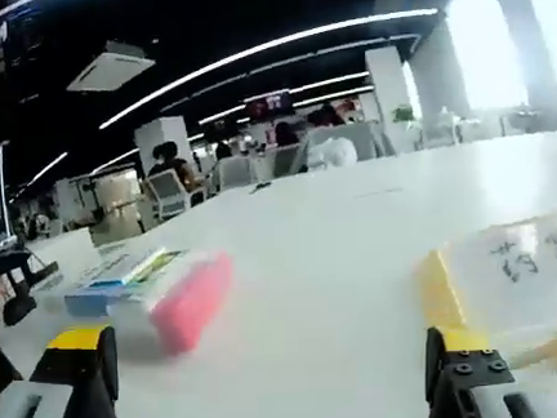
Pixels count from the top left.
**How far is the spot at (495, 253) located from the spot at (199, 53), in cm?**
437.9

**Please determine how far apart the spot at (333, 156) and the spot at (330, 283) are. [cm]**
128.5

**Depth reading at the spot at (330, 283), in cm?**
27.1

**Compare the depth of the spot at (333, 156) and the spot at (495, 253). Which is farther?**
spot at (333, 156)

**Where along the depth axis is the spot at (293, 292), counting from the camera, in cm?**
27.3

**Going by depth from the camera, is the spot at (280, 338) the nearer one relative to the spot at (199, 53)?**
yes

**Length of the straight line joining the spot at (199, 321) and the spot at (280, 338), in cm?**
7.9

